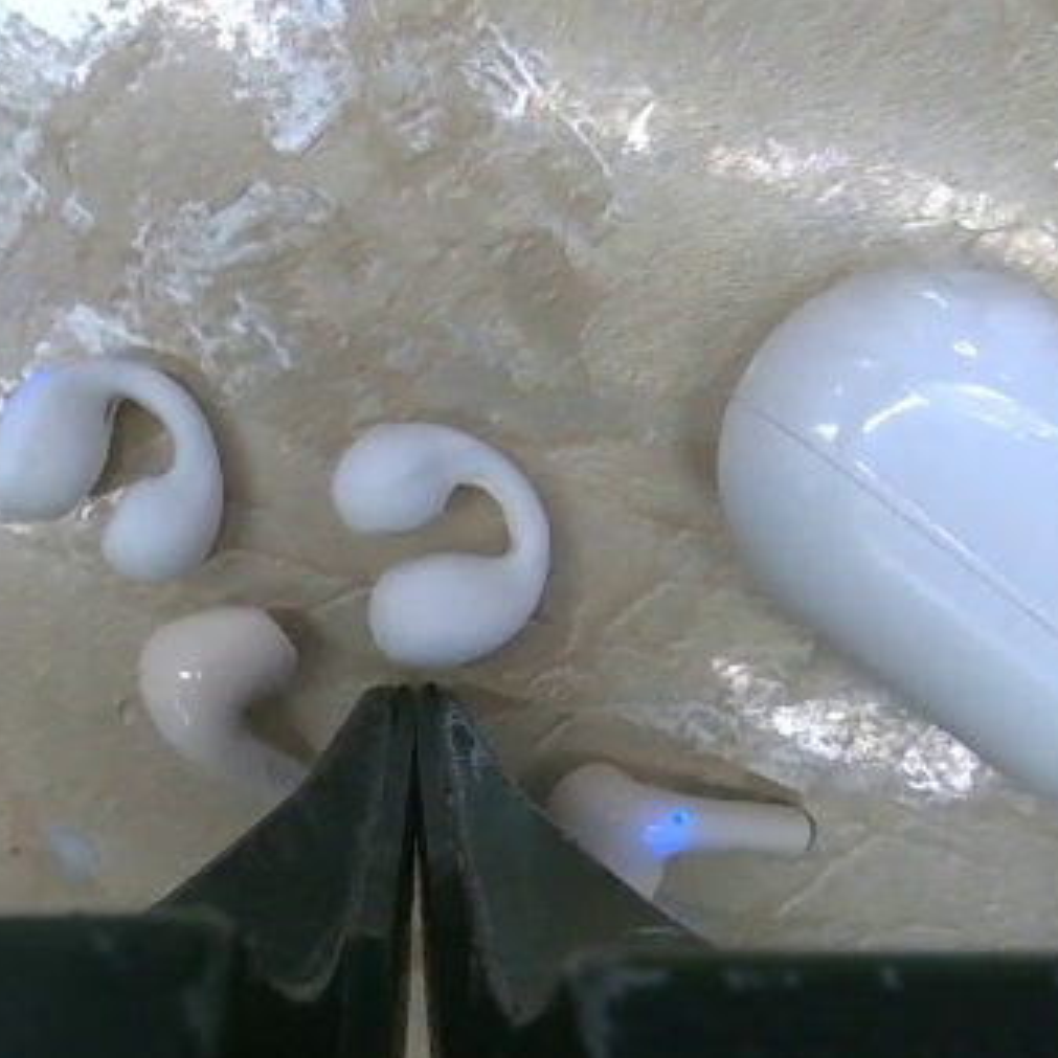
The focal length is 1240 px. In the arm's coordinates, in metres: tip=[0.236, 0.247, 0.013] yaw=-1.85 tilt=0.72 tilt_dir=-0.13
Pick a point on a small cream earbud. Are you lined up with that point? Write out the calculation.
Small cream earbud: pixel (447, 610)
Going straight down, the gripper lands at: (417, 711)
Error right in the picture: about 0.005 m
Error up in the picture: about 0.016 m
Picture right, in the arm's axes = (cos(yaw), sin(yaw)) = (cos(-1.85), sin(-1.85)) = (-0.276, -0.961)
Picture up, in the arm's axes = (-sin(yaw), cos(yaw)) = (0.961, -0.276)
Move = error right * picture right + error up * picture up = 0.005 * (-0.276, -0.961) + 0.016 * (0.961, -0.276) = (0.014, -0.009) m
Goal = tip + move = (0.236, 0.247) + (0.014, -0.009) = (0.250, 0.238) m
Distance to move = sqrt(0.014^2 + (-0.009)^2) = 0.017 m
Lined up (within 0.02 m)? 0.017 < 0.02, so yes
